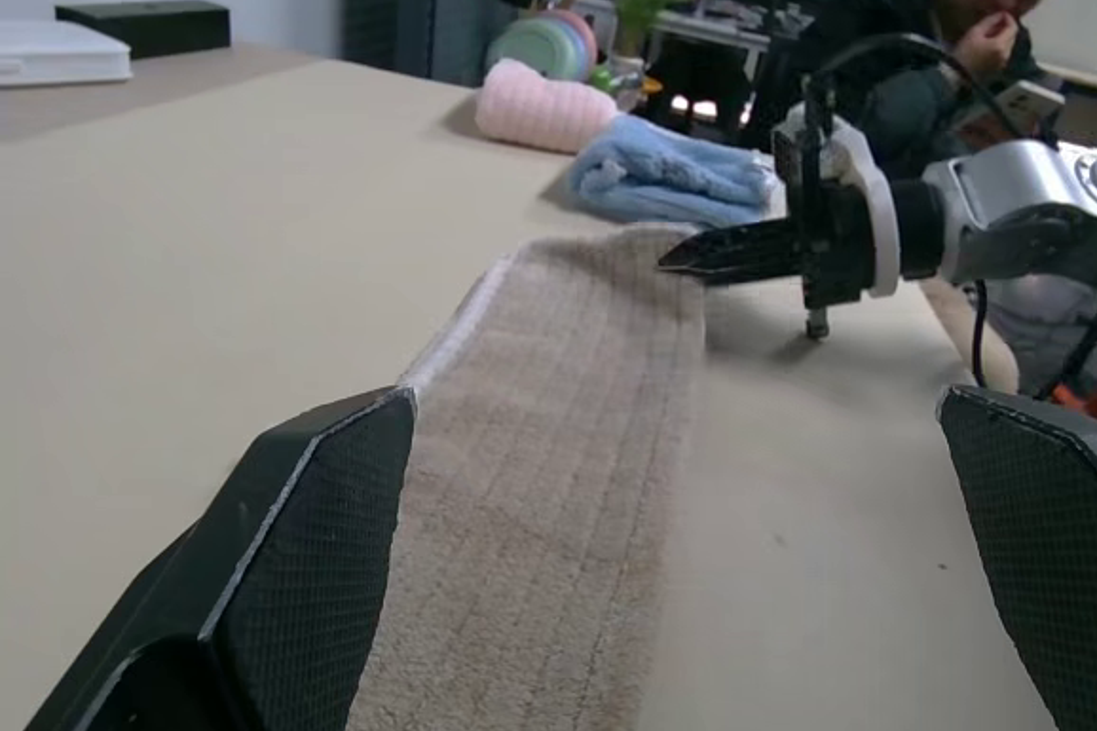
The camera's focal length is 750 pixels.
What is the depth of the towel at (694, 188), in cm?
52.5
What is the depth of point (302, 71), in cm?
74.6
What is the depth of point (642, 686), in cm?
19.2
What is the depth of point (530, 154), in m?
0.64
